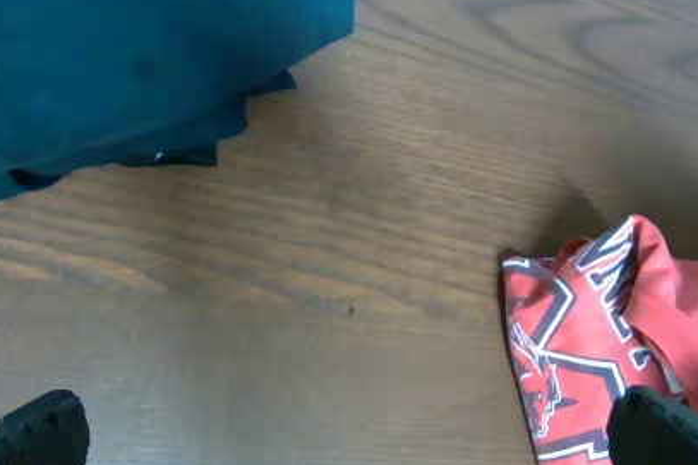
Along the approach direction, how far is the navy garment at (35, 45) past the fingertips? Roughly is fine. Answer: 17 centimeters
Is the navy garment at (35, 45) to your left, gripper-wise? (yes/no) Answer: Yes
